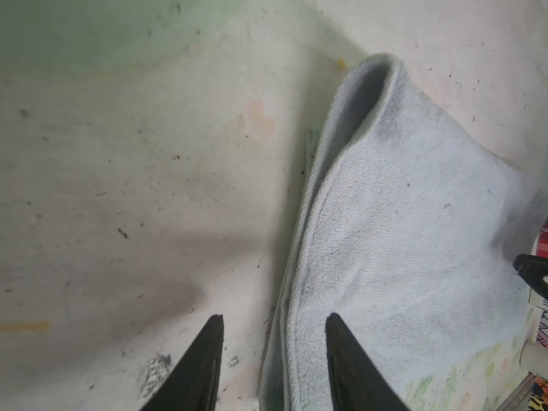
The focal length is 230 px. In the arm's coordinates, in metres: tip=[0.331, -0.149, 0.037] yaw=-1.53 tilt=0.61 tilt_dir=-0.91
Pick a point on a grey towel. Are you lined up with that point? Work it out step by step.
Grey towel: at (419, 217)
Going straight down, the gripper lands at: (247, 298)
Gap right in the image ~ 0.119 m
Gap up in the image ~ 0.029 m
Image right, in the arm's axes = (cos(yaw), sin(yaw)) = (cos(-1.53), sin(-1.53)) = (0.041, -0.999)
Image up, in the arm's axes = (-sin(yaw), cos(yaw)) = (0.999, 0.041)
Move = gap right * image right + gap up * image up = 0.119 * (0.041, -0.999) + 0.029 * (0.999, 0.041) = (0.034, -0.118) m
Goal = tip + move = (0.331, -0.149) + (0.034, -0.118) = (0.365, -0.267) m
Length of the move = sqrt(0.034**2 + (-0.118)**2) = 0.123 m
Lined up (within 0.02 m)? 0.123 >= 0.02, so no
